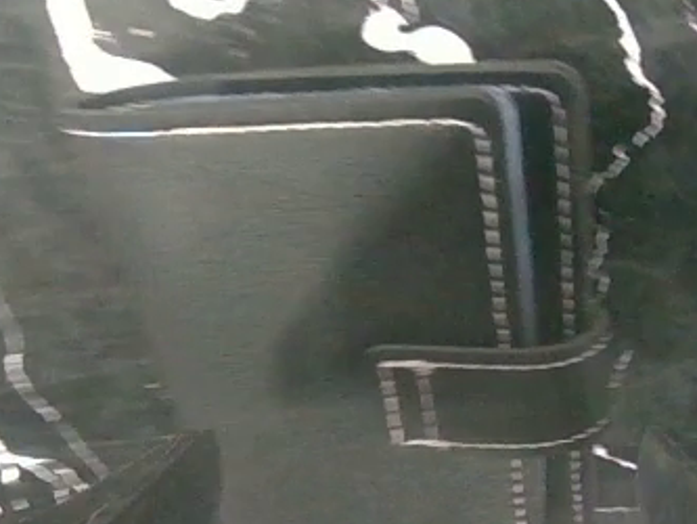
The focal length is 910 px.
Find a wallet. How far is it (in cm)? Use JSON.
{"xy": [342, 210], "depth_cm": 14.0}
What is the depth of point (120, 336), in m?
0.184
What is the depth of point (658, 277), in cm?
16.0
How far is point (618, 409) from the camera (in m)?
0.180
